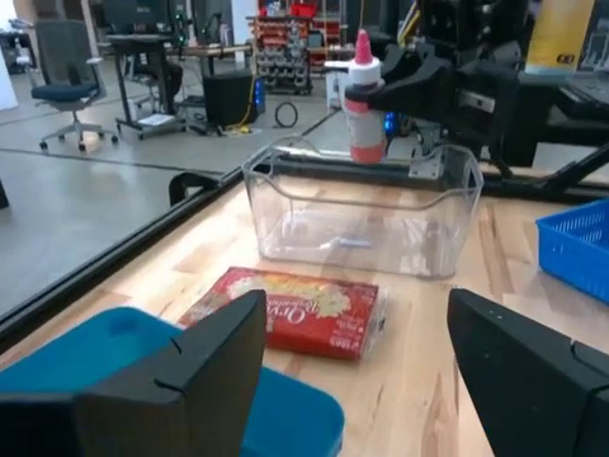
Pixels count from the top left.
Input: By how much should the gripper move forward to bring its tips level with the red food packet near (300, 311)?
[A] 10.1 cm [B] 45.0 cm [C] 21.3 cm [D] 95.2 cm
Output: [C]
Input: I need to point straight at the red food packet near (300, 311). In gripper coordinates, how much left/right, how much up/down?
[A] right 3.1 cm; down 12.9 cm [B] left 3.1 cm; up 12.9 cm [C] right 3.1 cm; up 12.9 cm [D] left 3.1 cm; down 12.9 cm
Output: [D]
